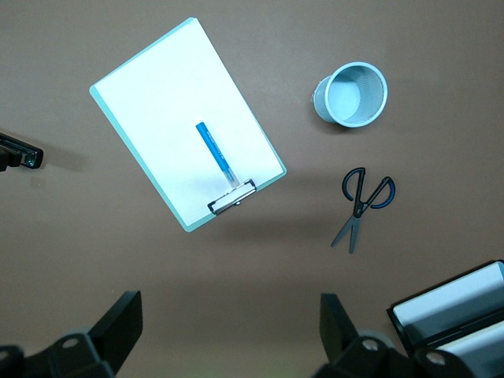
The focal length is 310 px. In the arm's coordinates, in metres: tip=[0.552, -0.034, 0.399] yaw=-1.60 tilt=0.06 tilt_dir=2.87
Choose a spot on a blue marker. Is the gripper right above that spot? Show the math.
Blue marker: at (205, 134)
Spot straight below the gripper: (248, 184)
Gap right in the image ≈ -0.074 m
Gap up in the image ≈ 0.091 m
Image right, in the arm's axes = (cos(yaw), sin(yaw)) = (cos(-1.60), sin(-1.60)) = (-0.029, -1.000)
Image up, in the arm's axes = (-sin(yaw), cos(yaw)) = (1.000, -0.029)
Move = gap right × image right + gap up × image up = -0.074 × (-0.029, -1.000) + 0.091 × (1.000, -0.029) = (0.093, 0.071) m
New position = tip + move = (0.552, -0.034) + (0.093, 0.071) = (0.645, 0.037) m
Length of the move = √(0.093² + 0.071²) = 0.117 m
Lined up (within 0.02 m)? 0.117 ≥ 0.02, so no
